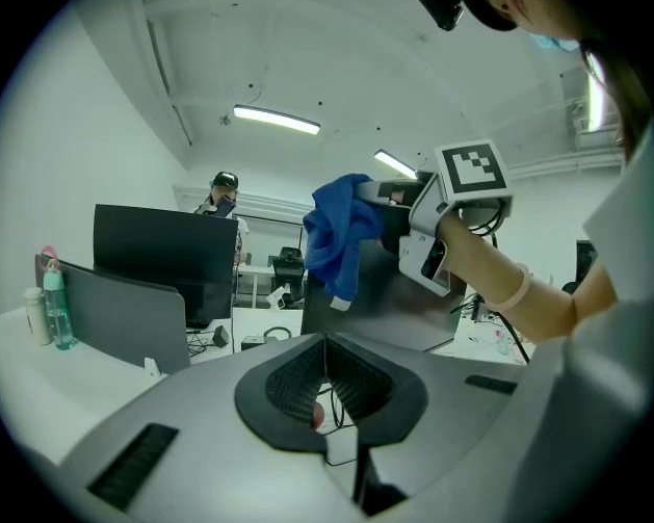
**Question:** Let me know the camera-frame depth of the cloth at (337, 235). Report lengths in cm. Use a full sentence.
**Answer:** The camera sees the cloth at (337, 235) at a depth of 20.0 centimetres.

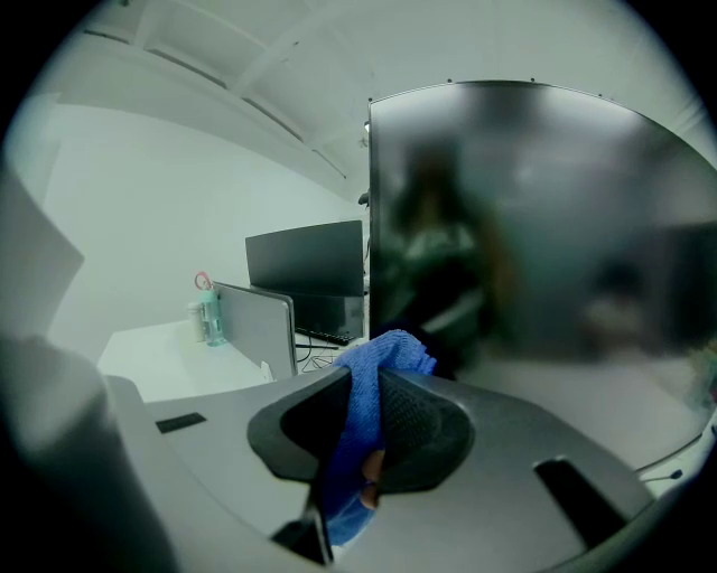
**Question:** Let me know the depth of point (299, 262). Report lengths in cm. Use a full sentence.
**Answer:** The camera sees point (299, 262) at a depth of 57.5 centimetres.

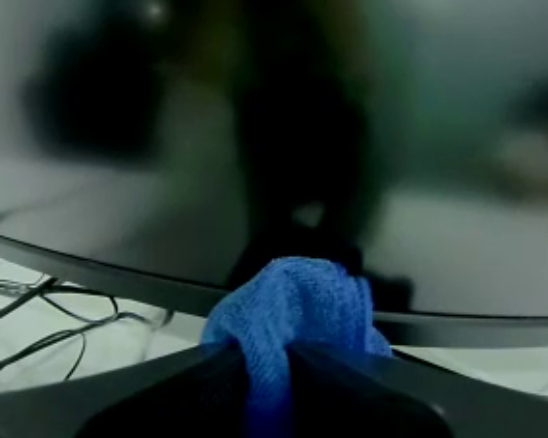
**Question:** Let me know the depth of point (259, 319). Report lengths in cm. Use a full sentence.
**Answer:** The camera sees point (259, 319) at a depth of 9.9 centimetres.

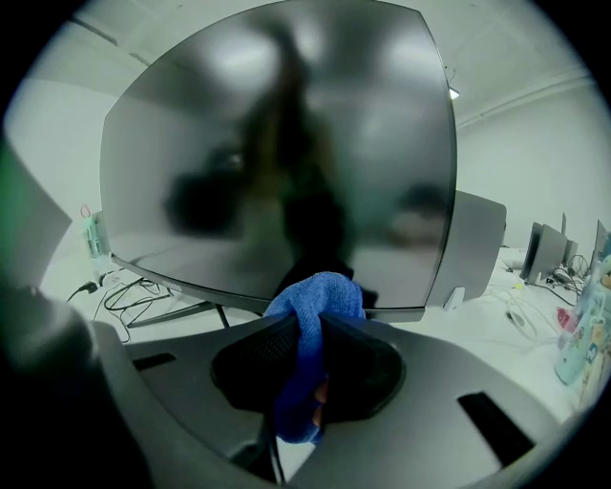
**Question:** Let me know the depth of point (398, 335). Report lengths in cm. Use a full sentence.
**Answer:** The camera sees point (398, 335) at a depth of 5.7 centimetres.

